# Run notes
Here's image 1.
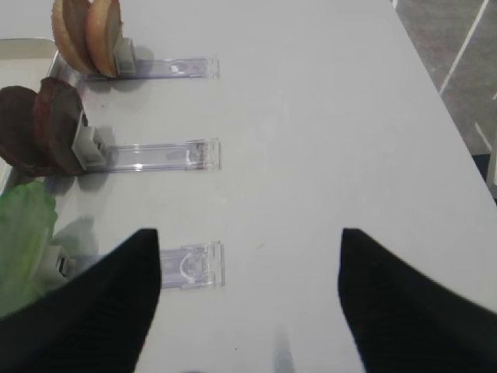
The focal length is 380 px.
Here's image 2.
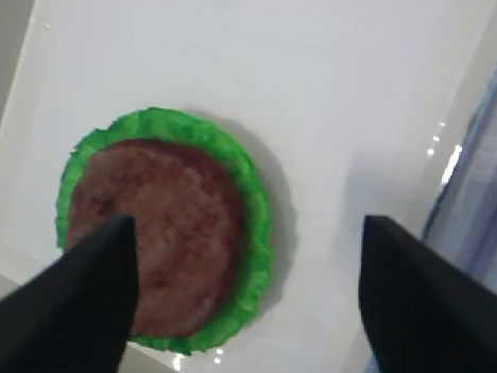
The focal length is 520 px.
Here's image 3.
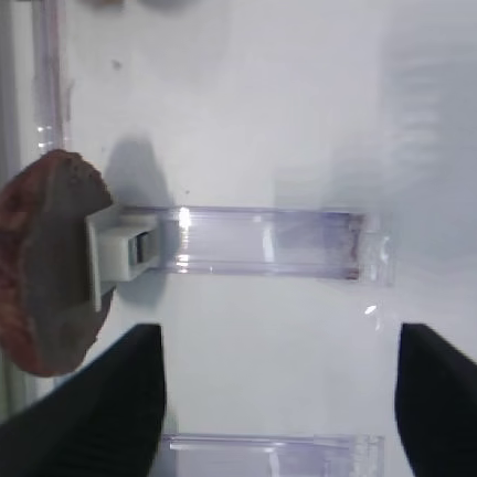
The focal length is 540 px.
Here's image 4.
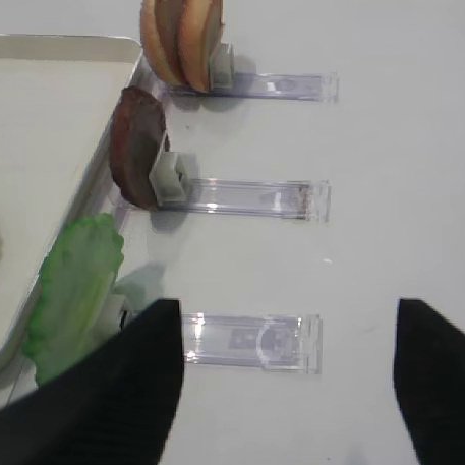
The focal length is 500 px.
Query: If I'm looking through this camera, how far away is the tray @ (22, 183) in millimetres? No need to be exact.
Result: Looks like 434 mm.
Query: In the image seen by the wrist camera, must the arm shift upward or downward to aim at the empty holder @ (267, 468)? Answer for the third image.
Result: It's down.
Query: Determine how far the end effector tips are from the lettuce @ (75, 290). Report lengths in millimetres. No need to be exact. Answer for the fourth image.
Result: Distance is 203 mm.
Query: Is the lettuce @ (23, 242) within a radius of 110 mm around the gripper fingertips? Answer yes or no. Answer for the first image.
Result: No
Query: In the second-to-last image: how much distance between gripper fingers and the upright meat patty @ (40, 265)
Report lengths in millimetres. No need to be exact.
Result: The gap is 114 mm.
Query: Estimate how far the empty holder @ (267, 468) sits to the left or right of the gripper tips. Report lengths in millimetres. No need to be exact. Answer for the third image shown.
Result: 6 mm left, roughly.
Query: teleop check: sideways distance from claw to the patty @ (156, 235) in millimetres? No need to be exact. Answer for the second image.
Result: 39 mm left to line up with the patty @ (156, 235).
